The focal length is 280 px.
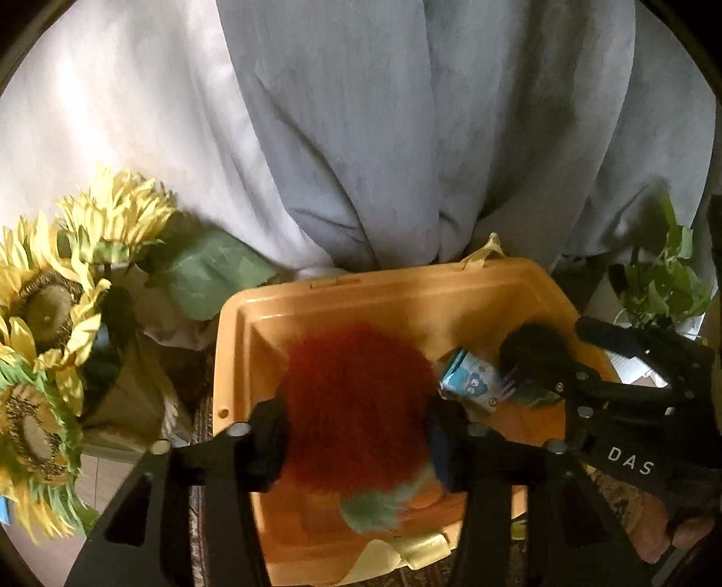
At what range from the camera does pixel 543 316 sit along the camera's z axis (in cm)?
22.4

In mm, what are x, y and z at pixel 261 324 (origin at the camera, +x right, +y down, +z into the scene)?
(-74, 14, 205)

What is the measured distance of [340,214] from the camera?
0.29 meters

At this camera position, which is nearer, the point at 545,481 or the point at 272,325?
the point at 545,481

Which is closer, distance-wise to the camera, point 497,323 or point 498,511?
point 498,511

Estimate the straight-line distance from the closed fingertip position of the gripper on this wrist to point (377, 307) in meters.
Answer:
0.10

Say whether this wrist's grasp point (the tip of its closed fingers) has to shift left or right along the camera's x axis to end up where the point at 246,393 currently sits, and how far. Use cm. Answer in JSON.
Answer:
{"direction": "left", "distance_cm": 6.9}

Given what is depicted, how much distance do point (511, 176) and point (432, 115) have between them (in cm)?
10.6

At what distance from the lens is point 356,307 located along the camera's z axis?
0.21 metres

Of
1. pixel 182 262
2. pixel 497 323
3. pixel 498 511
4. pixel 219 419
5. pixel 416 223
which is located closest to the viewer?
pixel 498 511

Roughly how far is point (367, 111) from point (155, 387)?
0.25 metres

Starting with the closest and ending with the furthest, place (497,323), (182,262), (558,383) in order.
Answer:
(558,383)
(182,262)
(497,323)

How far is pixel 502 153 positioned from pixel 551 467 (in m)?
0.24

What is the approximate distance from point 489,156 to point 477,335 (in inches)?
7.61

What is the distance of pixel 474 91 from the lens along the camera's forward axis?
14.0cm

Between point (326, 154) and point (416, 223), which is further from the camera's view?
point (416, 223)

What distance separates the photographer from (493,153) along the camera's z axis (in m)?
0.19

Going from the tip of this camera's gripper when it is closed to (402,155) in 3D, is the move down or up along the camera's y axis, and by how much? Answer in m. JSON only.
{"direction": "up", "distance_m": 0.140}

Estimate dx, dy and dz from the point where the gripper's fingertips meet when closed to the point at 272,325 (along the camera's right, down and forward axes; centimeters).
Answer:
(-6.6, -2.0, 7.8)

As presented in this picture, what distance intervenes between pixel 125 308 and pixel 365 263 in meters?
0.27

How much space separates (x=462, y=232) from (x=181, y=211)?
260mm

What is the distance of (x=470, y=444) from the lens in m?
0.07

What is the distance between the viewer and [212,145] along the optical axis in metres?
0.17

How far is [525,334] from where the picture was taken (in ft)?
0.47

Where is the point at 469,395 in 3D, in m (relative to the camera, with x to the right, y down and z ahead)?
(0.114, 0.091, 0.257)

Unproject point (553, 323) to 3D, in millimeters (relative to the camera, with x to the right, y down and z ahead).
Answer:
(183, 16, 212)

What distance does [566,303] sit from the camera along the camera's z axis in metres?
0.20
